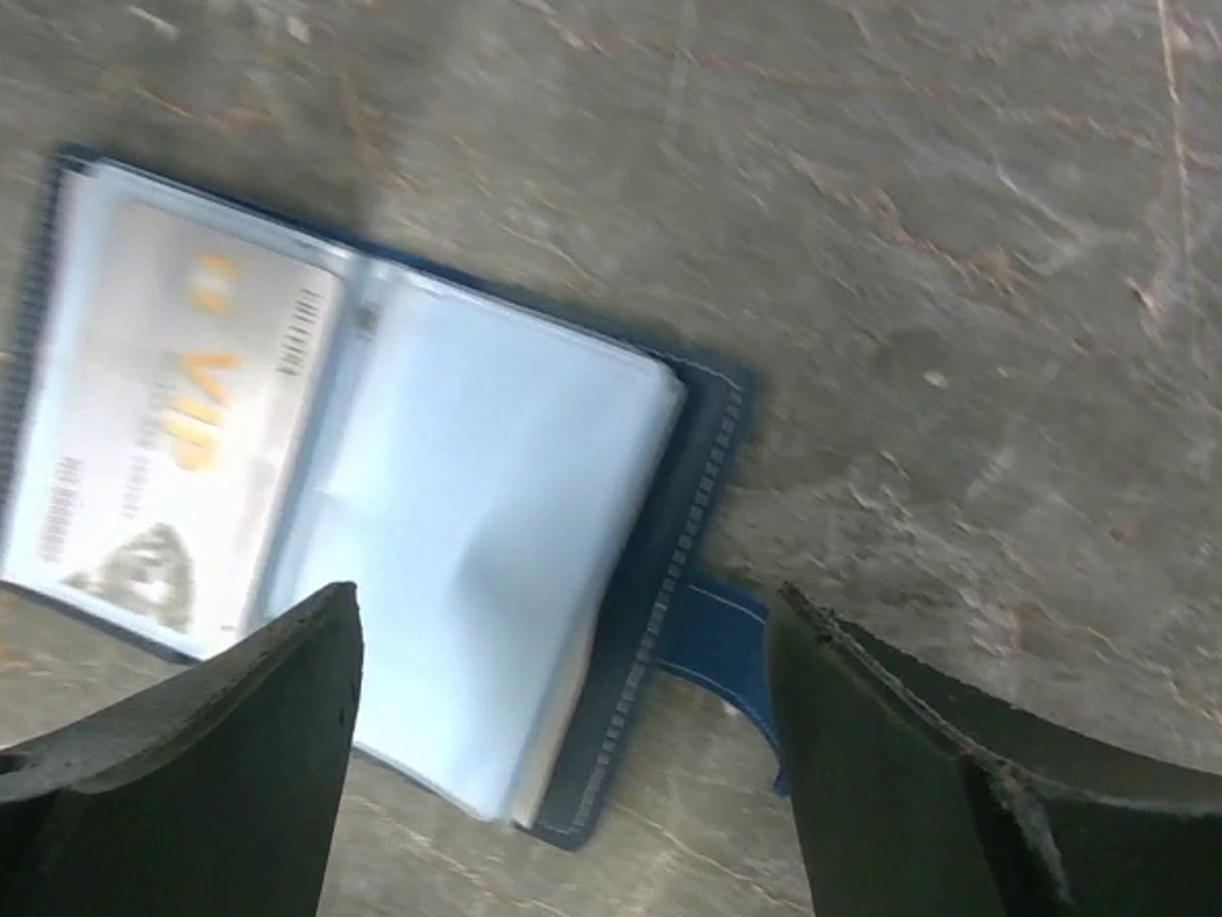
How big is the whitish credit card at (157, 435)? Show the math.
Real span ≈ 8.9 cm
Edge pixels: (105, 619), (216, 229)
Span in pixels = √((216 − 105)² + (619 − 229)²) = 405 px
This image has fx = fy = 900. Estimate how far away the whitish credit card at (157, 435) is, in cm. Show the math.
Distance from the camera = focal length × real span / span in pixels = 900 × 8.9 / 405 = 19.8 cm
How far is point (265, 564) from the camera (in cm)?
18.8
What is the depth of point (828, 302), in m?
0.169
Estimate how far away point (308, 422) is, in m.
0.182
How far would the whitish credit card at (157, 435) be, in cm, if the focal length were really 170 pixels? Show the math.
Distance from the camera = focal length × real span / span in pixels = 170 × 8.9 / 405 = 3.7 cm
